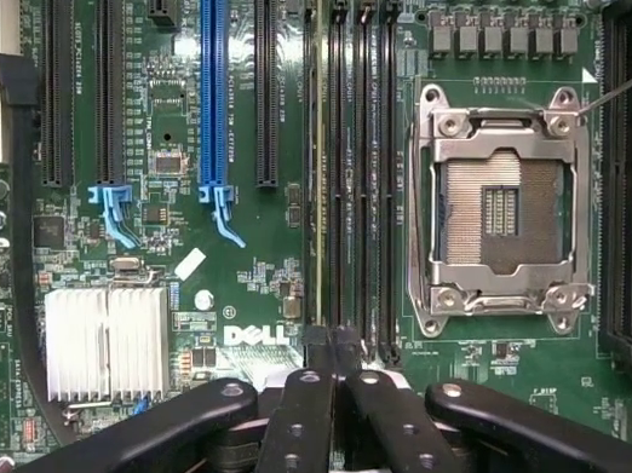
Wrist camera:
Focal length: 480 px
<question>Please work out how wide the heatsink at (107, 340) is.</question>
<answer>1.7 in.</answer>
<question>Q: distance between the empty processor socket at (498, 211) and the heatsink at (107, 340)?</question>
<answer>6.5 in.</answer>
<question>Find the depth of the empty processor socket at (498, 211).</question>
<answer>7.7 in.</answer>
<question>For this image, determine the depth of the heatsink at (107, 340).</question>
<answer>7.2 in.</answer>
